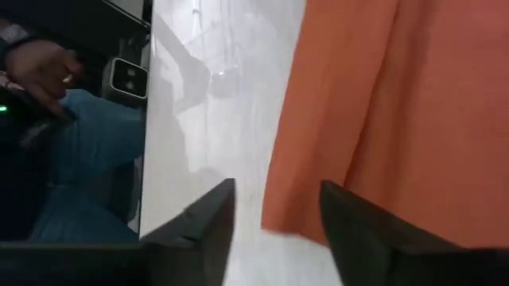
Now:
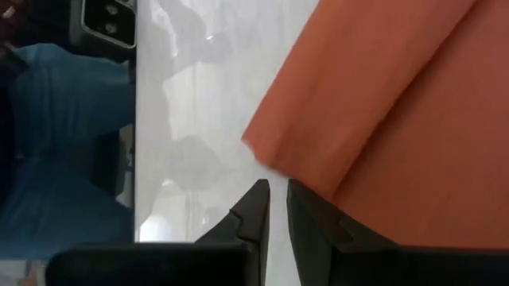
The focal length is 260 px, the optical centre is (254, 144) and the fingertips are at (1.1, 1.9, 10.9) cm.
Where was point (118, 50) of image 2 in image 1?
[134, 100]
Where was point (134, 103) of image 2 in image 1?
[144, 142]
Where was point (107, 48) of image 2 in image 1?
[126, 101]
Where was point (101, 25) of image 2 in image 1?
[123, 85]
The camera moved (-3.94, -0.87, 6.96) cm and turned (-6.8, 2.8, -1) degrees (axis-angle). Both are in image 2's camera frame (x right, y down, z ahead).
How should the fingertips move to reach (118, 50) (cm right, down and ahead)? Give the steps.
Same point in image 1: (134, 100)
Lens distortion: small
Corrected for the turn = (134, 100) rotated by (6.8, -2.8, 1) degrees = (116, 64)
Shift in y = 64 - 50 = 14 px
Pixels from centre = 64 - 144 = -80 px
Depth = (focal length · move down - pixels from centre · move ahead) / shift = (260 · (-0.87) - (-80) · 6.96) / 14 = (-226.2 - (-556.8)) / 14 = 330.6 / 14 = 23.6 cm
Right of the camera ≈ -12.5 cm
Down from the camera ≈ -8.7 cm
From the fingertips = (right, down, depth) - fingertips = (-12.5, -8.7, 23.6) - (1.1, 1.9, 10.9) = (-13.6, -10.6, 12.7) cm
Would the fingertips close on that exact spot? no
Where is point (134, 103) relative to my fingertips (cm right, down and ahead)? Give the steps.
Same point in image 1: (144, 142)
Lens distortion: small
Corrected for the turn = (144, 142) rotated by (6.8, -2.8, 1) degrees = (128, 108)
Shift in x = 128 - 134 = -6 px, too small to triangulate
Depth by eye ≈ 22.3 cm
Right of the camera ≈ -10.5 cm
Down from the camera ≈ -3.6 cm
From the fingertips = (right, down, depth) - fingertips = (-10.5, -3.6, 22.3) - (1.1, 1.9, 10.9) = (-11.6, -5.5, 11.4) cm
Would the fingertips close on that exact spot? no
